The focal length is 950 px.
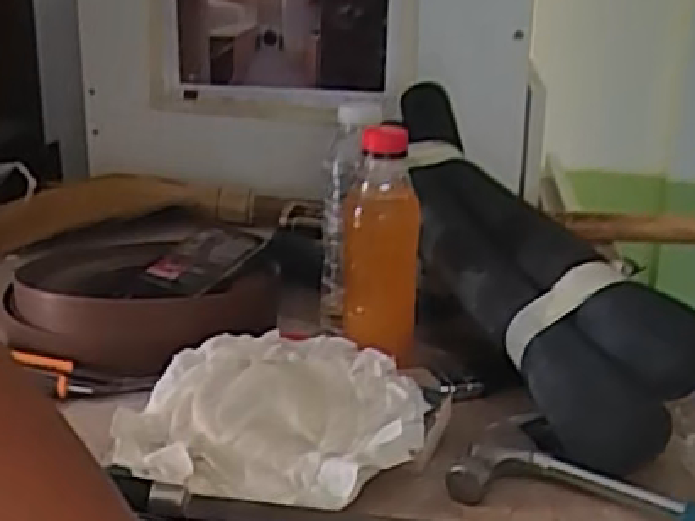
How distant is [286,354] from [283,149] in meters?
0.56

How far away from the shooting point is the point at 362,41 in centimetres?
109.9

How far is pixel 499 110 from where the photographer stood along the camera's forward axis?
104.0 cm

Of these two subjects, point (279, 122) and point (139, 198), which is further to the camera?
point (279, 122)

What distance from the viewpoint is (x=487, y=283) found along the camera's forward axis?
63.2 centimetres

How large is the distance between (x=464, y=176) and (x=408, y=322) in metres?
0.18

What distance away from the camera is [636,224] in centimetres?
99.2

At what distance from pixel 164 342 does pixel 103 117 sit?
1.978 ft

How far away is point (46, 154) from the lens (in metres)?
1.42

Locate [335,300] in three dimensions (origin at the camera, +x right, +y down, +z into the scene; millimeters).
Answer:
(-9, 31, 730)

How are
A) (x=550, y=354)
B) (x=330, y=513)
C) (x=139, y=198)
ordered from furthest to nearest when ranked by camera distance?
(x=139, y=198) > (x=550, y=354) > (x=330, y=513)

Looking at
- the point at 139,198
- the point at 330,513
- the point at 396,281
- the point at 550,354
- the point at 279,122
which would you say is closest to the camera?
the point at 330,513

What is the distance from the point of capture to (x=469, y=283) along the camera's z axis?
63.5cm

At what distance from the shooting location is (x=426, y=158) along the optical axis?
80.4 cm

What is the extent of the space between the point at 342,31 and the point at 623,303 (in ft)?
2.08

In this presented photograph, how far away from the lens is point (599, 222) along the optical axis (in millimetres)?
1005

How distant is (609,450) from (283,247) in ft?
1.22

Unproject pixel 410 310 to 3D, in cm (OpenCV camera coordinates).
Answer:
(4.4, 3.5, 66.6)

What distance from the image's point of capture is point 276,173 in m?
1.18

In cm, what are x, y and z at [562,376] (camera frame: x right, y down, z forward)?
(12.7, 6.9, 56.3)

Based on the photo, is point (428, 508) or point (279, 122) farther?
point (279, 122)

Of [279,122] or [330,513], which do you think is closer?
[330,513]

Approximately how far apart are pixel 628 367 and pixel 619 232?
1.558 feet
